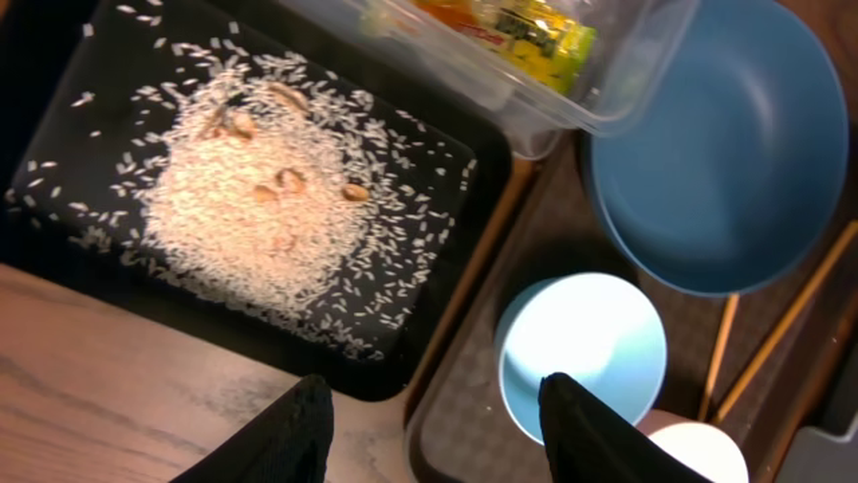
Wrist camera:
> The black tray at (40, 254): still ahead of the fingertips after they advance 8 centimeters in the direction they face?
Yes.
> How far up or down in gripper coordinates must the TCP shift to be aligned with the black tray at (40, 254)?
Down: 4.5 centimeters.
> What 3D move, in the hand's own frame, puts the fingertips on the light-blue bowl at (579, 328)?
Right: 11.2 centimeters, down: 13.1 centimeters and forward: 19.7 centimeters.
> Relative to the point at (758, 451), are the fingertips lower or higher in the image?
Higher.
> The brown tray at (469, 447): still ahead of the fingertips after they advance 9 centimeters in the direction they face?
Yes.
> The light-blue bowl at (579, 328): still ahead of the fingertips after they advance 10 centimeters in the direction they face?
Yes.
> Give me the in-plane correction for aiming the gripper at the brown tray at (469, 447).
Right: 2.9 centimeters and down: 20.9 centimeters.
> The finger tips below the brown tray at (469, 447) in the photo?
No.
